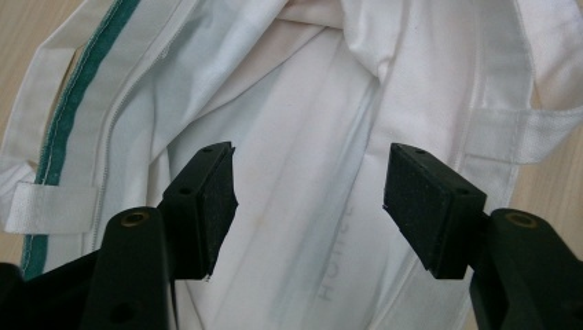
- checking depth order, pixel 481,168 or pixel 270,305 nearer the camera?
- Pixel 481,168
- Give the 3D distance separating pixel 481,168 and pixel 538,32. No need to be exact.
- 0.08 m
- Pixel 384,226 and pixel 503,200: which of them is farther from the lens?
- Pixel 384,226
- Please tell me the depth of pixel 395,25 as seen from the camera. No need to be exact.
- 0.17 m
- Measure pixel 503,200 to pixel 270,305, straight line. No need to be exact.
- 0.14 m
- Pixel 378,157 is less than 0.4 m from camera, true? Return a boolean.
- True
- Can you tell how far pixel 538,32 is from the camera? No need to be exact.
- 0.16 m
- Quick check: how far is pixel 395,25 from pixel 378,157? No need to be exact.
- 0.08 m
